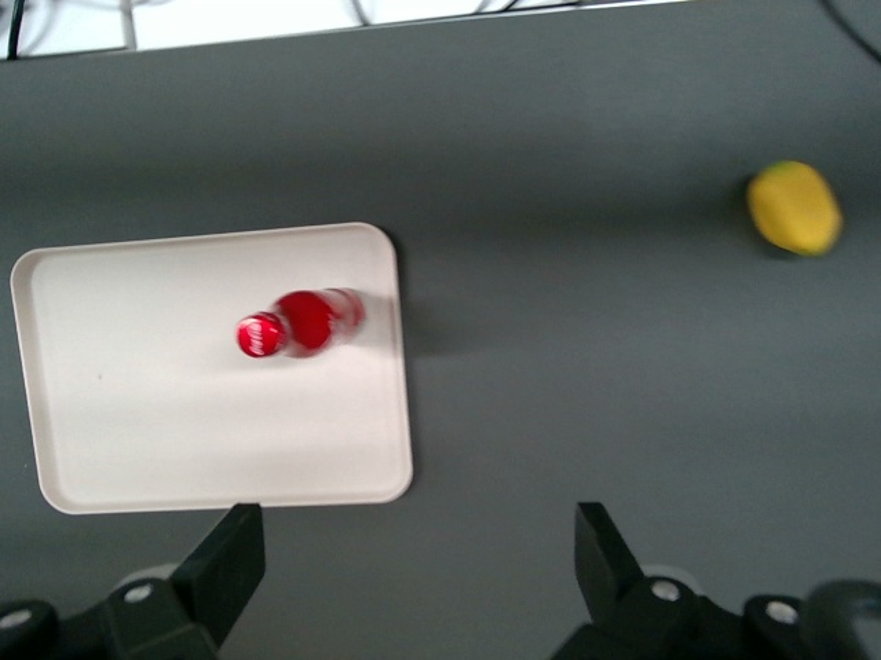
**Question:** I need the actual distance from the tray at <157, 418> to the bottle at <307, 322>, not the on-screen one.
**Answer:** ~10.4 in.

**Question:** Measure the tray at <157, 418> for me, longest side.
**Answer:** ~15.0 in.

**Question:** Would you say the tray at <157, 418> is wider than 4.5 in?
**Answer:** Yes.

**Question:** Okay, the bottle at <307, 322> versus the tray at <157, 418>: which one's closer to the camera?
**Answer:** The bottle.

